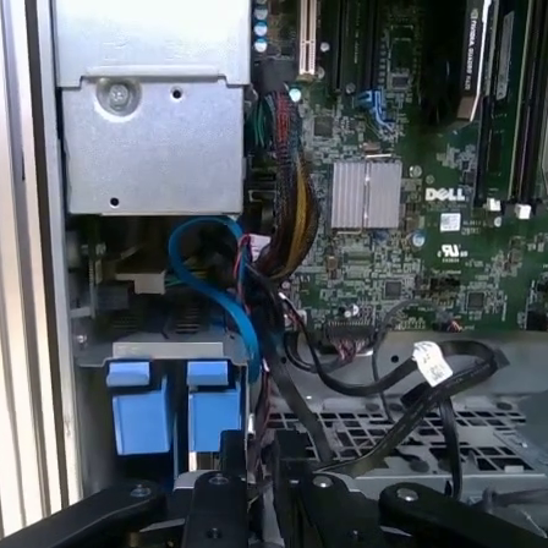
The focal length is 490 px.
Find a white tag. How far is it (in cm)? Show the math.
Pixel: (428, 355)
Endpoints: (420, 343), (442, 381)
Apparent size = √((442 − 420)² + (381 − 343)²) = 44 px
Real size ≈ 2.0 cm
Depth = focal length × real size ÷ apparent size = 490 × 2.0 ÷ 44 = 22.3 cm
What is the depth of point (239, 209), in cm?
17.3
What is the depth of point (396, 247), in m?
0.32
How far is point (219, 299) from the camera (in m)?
0.24
